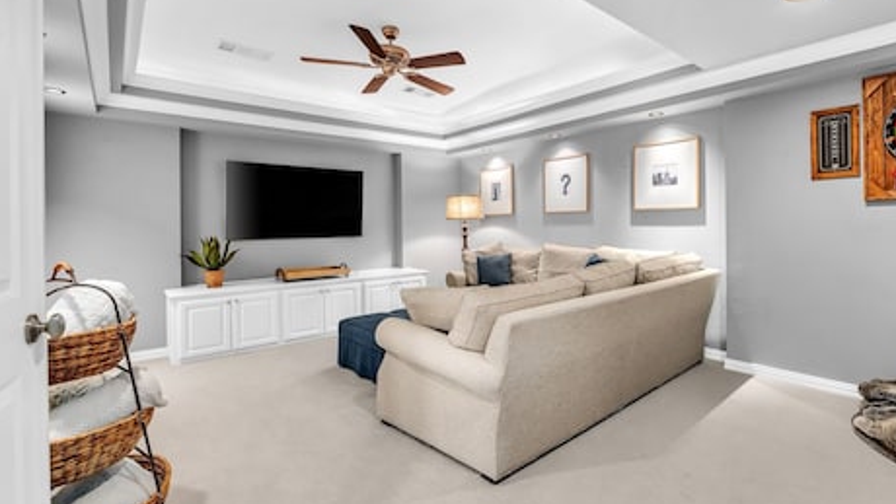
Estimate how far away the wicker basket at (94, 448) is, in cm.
141.6
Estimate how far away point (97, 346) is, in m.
1.39
